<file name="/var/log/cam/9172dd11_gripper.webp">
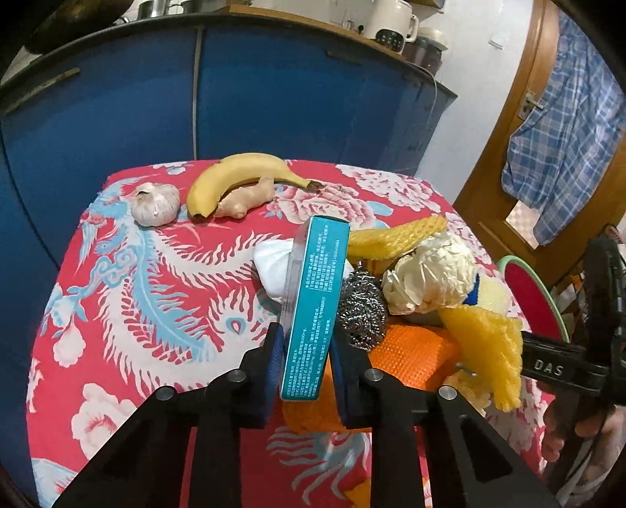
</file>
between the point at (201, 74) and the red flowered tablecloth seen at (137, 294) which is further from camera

the point at (201, 74)

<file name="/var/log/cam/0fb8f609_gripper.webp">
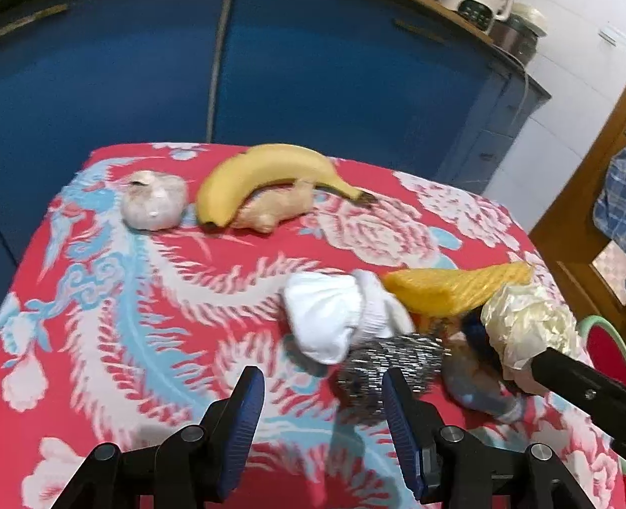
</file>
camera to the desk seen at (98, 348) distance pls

14.4 cm

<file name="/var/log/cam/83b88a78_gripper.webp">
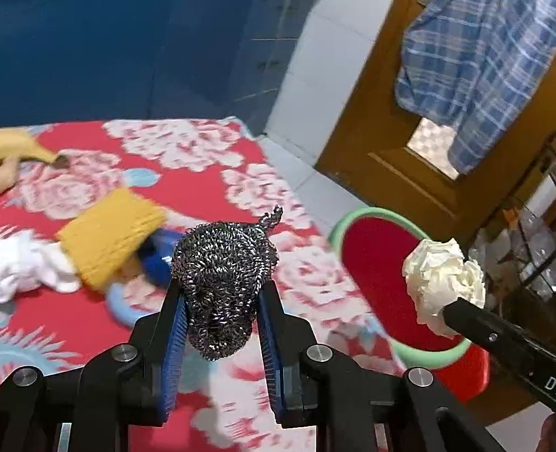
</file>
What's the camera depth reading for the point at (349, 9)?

108.9 cm

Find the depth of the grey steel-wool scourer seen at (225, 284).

11.5 cm

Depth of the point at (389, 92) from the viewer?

118.8 cm

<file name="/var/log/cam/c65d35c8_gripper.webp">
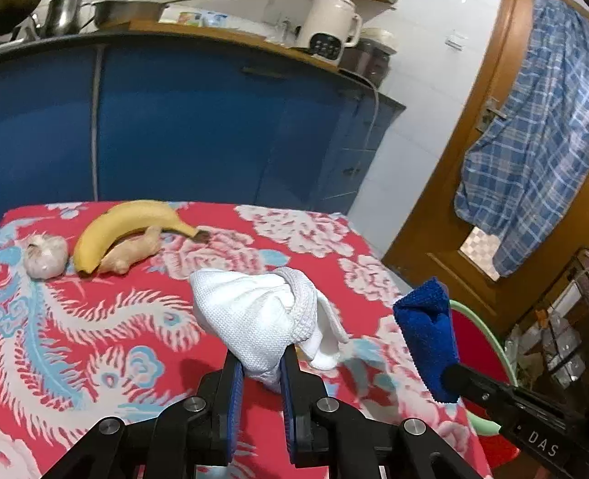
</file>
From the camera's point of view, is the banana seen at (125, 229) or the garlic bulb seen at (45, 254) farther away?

the banana

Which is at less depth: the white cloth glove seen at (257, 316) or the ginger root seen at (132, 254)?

the white cloth glove

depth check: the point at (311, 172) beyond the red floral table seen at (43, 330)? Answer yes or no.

yes

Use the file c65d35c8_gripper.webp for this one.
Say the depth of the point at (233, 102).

56.3 cm

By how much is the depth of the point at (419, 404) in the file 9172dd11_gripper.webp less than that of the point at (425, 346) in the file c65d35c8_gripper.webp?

10.1 cm

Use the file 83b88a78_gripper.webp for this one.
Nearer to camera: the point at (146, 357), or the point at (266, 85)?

the point at (146, 357)

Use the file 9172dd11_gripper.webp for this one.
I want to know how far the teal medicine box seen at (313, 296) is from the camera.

10.3 cm

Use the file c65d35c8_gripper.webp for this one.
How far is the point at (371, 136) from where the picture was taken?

118.2 cm

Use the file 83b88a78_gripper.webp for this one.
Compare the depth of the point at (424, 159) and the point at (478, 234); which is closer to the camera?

the point at (478, 234)

